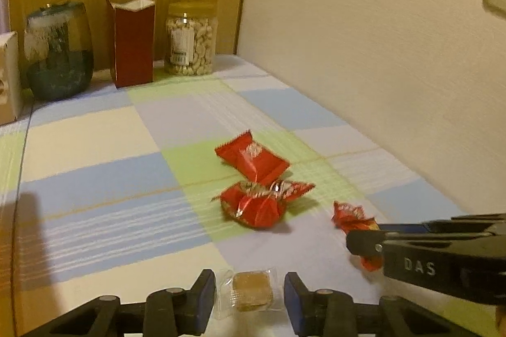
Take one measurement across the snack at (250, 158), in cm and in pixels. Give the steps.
Physical size: about 3.5 cm
Opposite edges: (240, 172), (261, 145)
Size in pixels = sqrt((261 - 240)^2 + (172 - 145)^2) = 34 px
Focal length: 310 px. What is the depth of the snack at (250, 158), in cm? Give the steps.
Depth = focal length * physical size / size in pixels = 310 * 3.5 / 34 = 31.9 cm
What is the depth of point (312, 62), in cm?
49.0
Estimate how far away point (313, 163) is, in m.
0.353
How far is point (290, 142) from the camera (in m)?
0.385
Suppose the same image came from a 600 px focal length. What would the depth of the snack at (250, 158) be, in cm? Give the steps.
Depth = focal length * physical size / size in pixels = 600 * 3.5 / 34 = 61.8 cm
